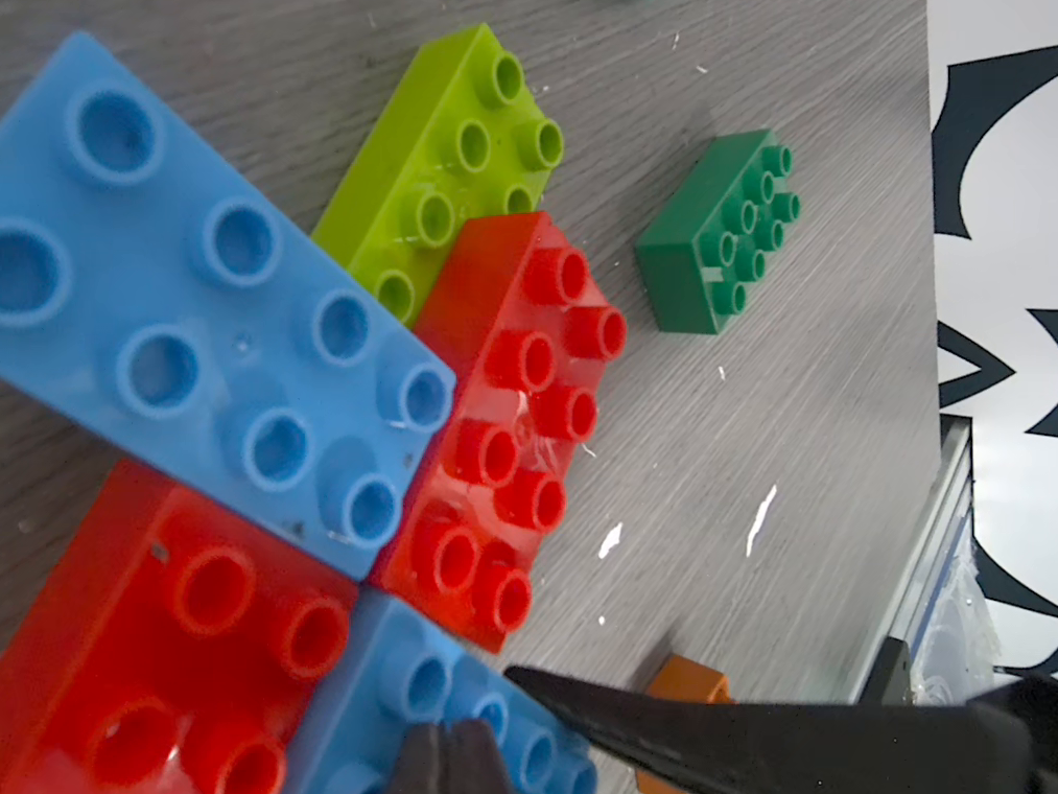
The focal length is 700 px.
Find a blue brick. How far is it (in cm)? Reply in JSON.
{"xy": [103, 267], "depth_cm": 6.6}
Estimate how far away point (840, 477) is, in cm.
35.5
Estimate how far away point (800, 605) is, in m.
0.329
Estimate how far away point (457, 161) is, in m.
0.117
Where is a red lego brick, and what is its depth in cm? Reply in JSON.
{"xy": [521, 324], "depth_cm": 11.0}
